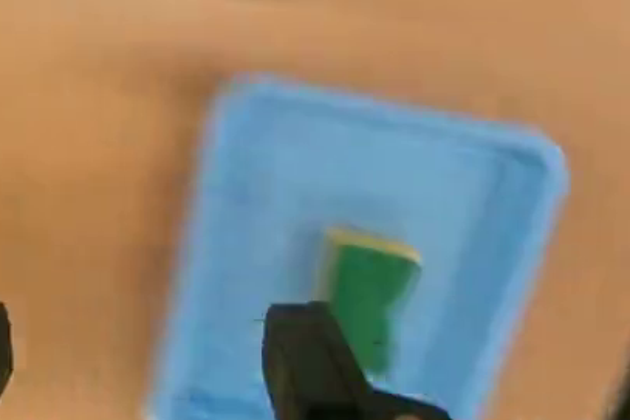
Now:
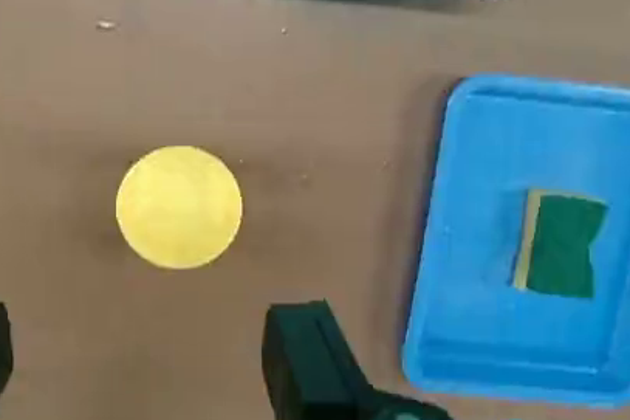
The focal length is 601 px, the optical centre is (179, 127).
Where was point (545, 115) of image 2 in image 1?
[354, 137]
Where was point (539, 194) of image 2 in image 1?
[339, 241]
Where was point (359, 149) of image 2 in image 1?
[106, 158]
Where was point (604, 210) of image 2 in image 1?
[421, 265]
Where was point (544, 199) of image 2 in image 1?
[344, 248]
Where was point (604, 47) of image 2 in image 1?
[440, 53]
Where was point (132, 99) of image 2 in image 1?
out of view
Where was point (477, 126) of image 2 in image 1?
[261, 143]
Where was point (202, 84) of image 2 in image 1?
out of view
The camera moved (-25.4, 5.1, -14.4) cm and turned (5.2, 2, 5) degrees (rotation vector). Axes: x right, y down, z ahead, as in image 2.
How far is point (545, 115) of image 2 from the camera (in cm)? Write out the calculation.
Match in image 1: (354, 137)
Lens distortion: small
Corrected for the turn = (354, 137) rotated by (-5.2, -2, -5) degrees = (335, 177)
Shift in x = 335 - 545 = -210 px
Pixels from centre = 335 - 179 = 156 px
Depth = (focal length × move right - pixels from centre × move ahead) / shift = (601 × (-25.4) - 156 × (-14.4)) / (-210) = (-15265.4 - (-2246.4)) / (-210) = -13019 / (-210) = 62.0 cm
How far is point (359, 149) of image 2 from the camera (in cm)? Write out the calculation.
Match in image 1: (106, 158)
Lens distortion: small
Corrected for the turn = (106, 158) rotated by (-5.2, -2, -5) degrees = (89, 221)
Shift in x = 89 - 359 = -270 px
Pixels from centre = 89 - 179 = -90 px
Depth = (focal length × move right - pixels from centre × move ahead) / shift = (601 × (-25.4) - (-90) × (-14.4)) / (-270) = (-15265.4 - 1296) / (-270) = -16561.4 / (-270) = 61.3 cm
